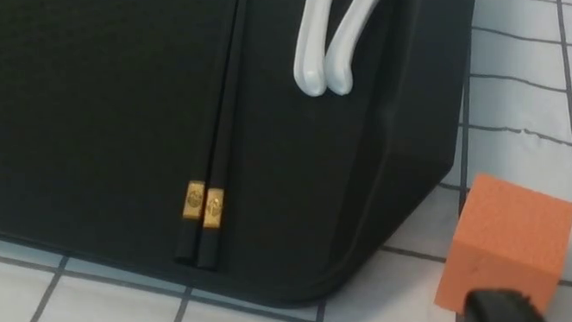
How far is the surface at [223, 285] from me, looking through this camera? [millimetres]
around 274 mm

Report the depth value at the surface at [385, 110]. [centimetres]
around 32.8 cm

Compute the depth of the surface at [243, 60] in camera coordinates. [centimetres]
around 37.4 cm

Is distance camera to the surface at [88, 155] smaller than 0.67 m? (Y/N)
Y

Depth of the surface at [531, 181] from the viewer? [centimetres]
around 32.9 cm

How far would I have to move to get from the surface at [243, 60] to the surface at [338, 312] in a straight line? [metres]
around 0.146 m

